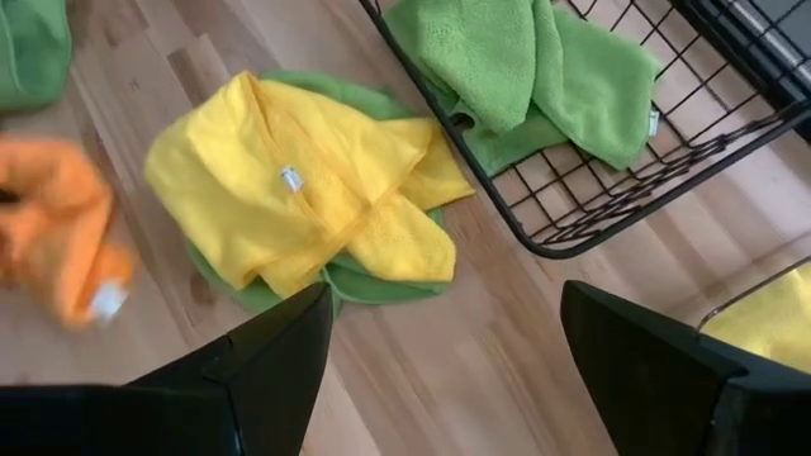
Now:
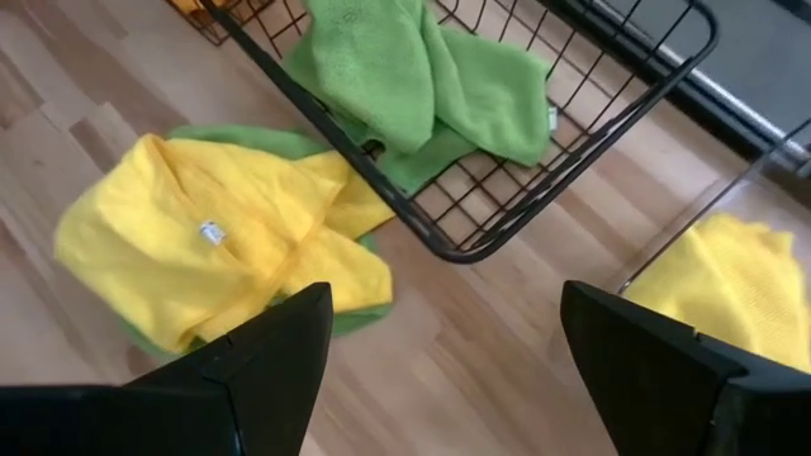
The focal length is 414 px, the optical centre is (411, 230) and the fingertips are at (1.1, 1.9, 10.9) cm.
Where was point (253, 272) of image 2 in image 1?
[324, 225]
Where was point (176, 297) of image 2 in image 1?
[248, 234]
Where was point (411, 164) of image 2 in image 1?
[494, 144]
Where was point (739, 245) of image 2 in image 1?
out of view
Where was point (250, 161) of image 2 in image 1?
[336, 114]
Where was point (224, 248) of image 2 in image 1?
[301, 196]
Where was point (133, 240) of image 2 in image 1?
[217, 172]
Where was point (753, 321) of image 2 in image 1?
out of view
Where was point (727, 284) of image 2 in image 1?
out of view
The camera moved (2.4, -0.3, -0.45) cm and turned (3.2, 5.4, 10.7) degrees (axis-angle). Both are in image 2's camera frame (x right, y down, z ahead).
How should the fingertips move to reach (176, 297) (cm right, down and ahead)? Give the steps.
In image 1: (248, 234)
Lens distortion: small, but the point shifts too little to triangulate reliably
Depth ≈ 28.6 cm
Right of the camera ≈ -16.4 cm
Down from the camera ≈ 4.7 cm
Offset = (right, down, depth) - fingertips = (-16.4, 4.7, 28.6) - (1.1, 1.9, 10.9) = (-17.5, 2.8, 17.7) cm
Between the fingers? no
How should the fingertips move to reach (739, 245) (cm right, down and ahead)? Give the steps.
In image 1: out of view, so can't triangulate
Depth ≈ 25.3 cm
Right of the camera ≈ 20.4 cm
Down from the camera ≈ 0.9 cm
Offset = (right, down, depth) - fingertips = (20.4, 0.9, 25.3) - (1.1, 1.9, 10.9) = (19.3, -1.0, 14.4) cm
Between the fingers? no
